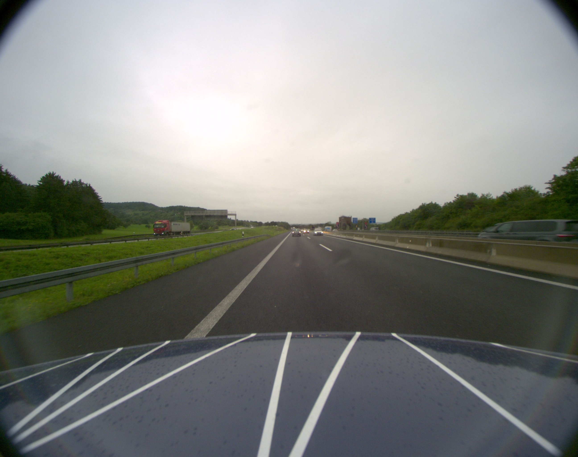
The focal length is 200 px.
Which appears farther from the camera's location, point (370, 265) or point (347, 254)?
point (347, 254)

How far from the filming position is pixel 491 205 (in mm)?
53681

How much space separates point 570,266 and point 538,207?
53439 mm

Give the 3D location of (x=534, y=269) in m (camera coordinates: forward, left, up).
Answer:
(6.19, -7.45, -1.19)

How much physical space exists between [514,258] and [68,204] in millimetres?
77143

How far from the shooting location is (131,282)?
6452 mm

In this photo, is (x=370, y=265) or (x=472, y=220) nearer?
(x=370, y=265)

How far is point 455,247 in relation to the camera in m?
9.39

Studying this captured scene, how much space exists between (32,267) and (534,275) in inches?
655

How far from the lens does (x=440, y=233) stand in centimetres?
3603

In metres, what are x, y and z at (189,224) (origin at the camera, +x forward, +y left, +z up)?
(61.02, 30.23, 1.76)

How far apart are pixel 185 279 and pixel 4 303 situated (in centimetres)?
386

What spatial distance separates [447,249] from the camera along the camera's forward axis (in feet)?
32.4

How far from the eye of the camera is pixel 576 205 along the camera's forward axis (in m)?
35.0

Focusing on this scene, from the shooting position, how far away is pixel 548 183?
4038cm

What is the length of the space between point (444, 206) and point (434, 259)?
80.3 m

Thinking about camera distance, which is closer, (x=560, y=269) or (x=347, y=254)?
(x=560, y=269)

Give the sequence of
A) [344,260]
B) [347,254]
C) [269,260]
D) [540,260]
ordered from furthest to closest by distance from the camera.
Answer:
[347,254], [269,260], [344,260], [540,260]

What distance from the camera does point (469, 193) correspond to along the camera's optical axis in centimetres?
6414

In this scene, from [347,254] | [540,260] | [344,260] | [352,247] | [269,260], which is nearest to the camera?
[540,260]

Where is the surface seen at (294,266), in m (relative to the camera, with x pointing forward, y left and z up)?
(8.87, -0.16, -1.56)

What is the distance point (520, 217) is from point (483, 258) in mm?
51865

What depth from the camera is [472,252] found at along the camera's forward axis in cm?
848
